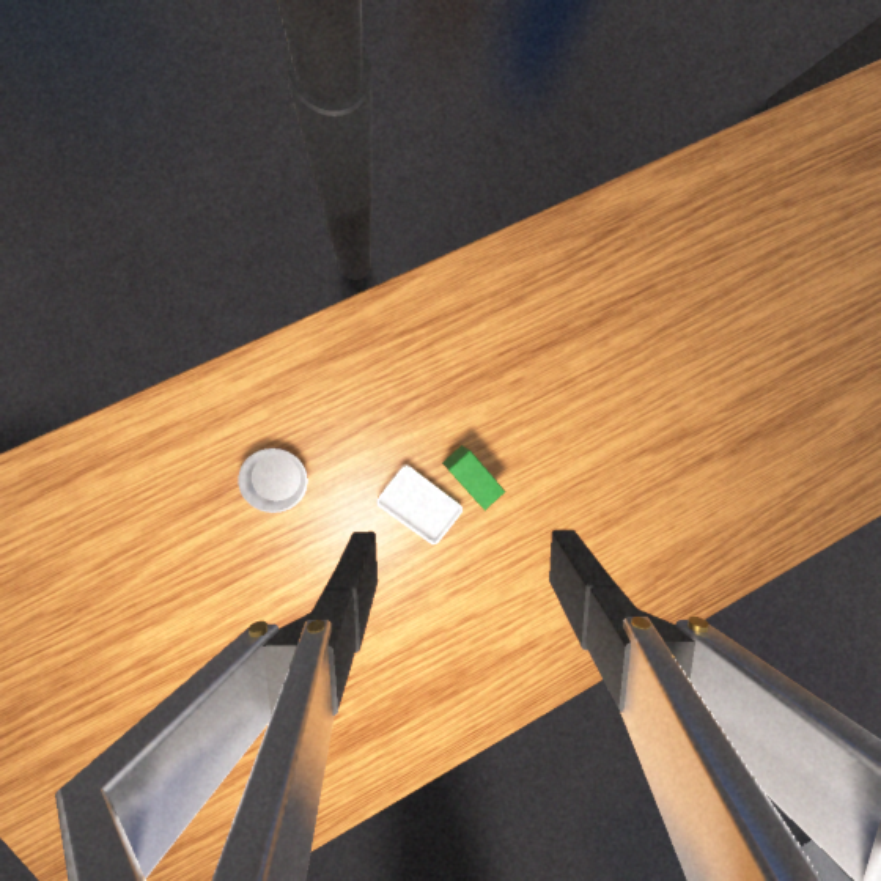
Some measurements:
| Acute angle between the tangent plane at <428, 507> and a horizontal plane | 0° |
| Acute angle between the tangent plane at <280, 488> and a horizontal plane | 0° |
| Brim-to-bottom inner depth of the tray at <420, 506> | 1.4 centimeters |
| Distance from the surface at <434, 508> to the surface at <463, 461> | 8.7 centimeters |
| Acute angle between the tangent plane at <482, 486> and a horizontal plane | 0° |
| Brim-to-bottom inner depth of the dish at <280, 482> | 1.5 centimeters |
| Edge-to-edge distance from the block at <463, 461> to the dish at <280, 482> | 16.2 centimeters |
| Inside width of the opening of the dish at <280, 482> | 7.1 centimeters |
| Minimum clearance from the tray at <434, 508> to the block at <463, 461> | 1.8 centimeters |
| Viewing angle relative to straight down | 12° |
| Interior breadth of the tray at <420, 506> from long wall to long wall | 5.6 centimeters |
